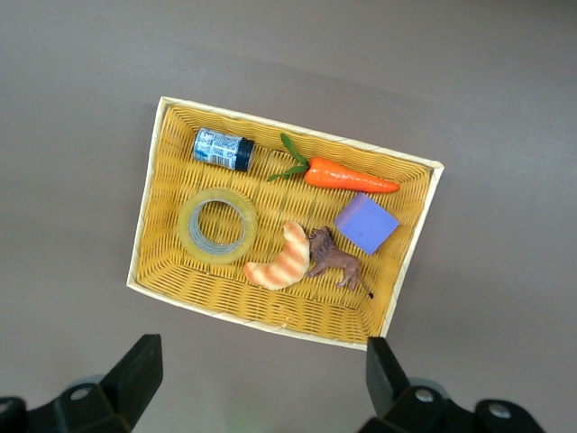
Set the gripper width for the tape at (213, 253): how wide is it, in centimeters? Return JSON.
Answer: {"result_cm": 11.4}
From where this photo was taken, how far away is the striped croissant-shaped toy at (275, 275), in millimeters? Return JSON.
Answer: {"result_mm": 526}
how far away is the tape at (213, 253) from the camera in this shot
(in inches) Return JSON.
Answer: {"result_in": 20.0}
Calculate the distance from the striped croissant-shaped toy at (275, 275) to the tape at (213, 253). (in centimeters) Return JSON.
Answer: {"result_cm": 9.8}
